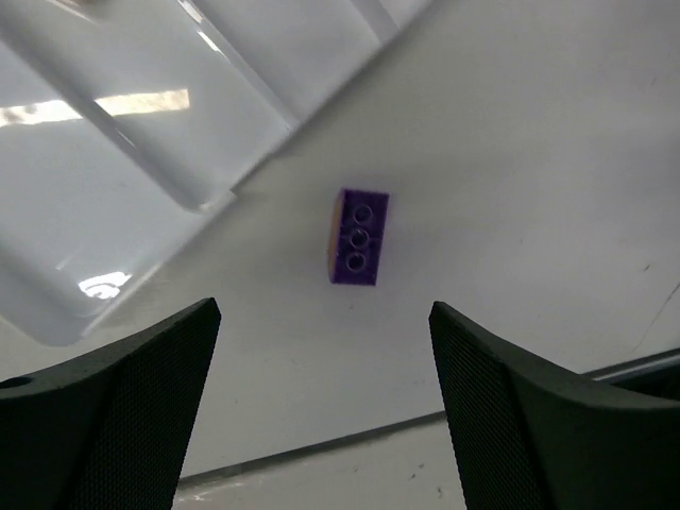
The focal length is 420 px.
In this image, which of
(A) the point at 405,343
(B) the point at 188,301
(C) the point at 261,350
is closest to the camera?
(B) the point at 188,301

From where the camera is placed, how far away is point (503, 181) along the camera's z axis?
31.4 cm

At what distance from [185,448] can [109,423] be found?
0.047m

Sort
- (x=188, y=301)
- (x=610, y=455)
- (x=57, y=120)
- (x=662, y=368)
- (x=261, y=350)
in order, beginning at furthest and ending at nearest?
(x=662, y=368) > (x=261, y=350) > (x=188, y=301) > (x=57, y=120) > (x=610, y=455)

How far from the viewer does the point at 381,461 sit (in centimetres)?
34.4

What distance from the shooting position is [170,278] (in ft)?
0.901

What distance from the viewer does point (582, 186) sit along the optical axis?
332 millimetres

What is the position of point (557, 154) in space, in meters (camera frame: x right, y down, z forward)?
(0.169, -0.080, 0.320)

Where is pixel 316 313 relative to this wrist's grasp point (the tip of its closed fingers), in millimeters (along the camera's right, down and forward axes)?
(-10, 23, 155)

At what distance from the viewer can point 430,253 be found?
315 millimetres

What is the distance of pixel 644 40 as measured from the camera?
31.4 centimetres

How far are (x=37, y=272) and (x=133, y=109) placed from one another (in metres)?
0.115

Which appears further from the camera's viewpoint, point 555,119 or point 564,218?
point 564,218

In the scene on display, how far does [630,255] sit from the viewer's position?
0.361 m

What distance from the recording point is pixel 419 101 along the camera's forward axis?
0.933 feet

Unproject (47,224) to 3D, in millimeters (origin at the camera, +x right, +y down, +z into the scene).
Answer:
(-175, -20, 247)

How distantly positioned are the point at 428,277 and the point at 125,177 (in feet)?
0.719

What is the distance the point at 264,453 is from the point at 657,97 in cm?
42.0

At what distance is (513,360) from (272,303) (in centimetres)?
22.1

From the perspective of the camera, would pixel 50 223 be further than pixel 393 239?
No

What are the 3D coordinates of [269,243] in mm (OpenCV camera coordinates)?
(-47, -9, 284)

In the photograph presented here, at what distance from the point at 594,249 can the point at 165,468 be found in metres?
0.363

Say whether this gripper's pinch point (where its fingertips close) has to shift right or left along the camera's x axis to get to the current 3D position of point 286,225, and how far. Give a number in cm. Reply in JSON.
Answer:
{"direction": "left", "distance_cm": 3.0}

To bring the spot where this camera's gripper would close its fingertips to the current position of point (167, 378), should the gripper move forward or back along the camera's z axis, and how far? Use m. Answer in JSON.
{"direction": "back", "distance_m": 0.042}

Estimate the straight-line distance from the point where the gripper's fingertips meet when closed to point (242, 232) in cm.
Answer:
14.6

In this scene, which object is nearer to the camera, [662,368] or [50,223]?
[50,223]

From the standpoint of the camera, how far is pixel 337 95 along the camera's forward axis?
27.1 cm
